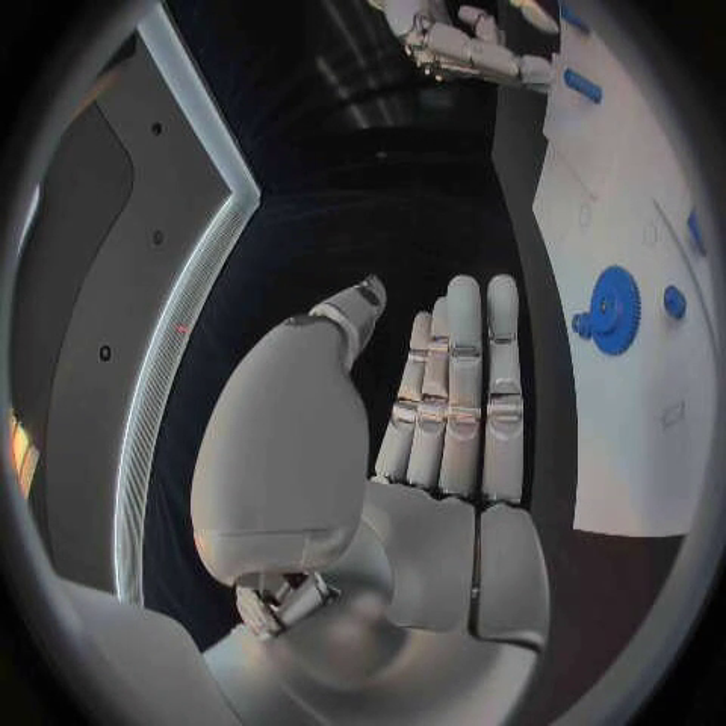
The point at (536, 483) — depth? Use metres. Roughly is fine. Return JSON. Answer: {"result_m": 0.22}
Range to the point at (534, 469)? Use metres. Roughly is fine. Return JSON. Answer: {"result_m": 0.23}
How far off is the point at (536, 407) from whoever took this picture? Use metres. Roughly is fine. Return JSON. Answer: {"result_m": 0.26}
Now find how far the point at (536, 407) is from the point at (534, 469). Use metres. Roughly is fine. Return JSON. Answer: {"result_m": 0.08}
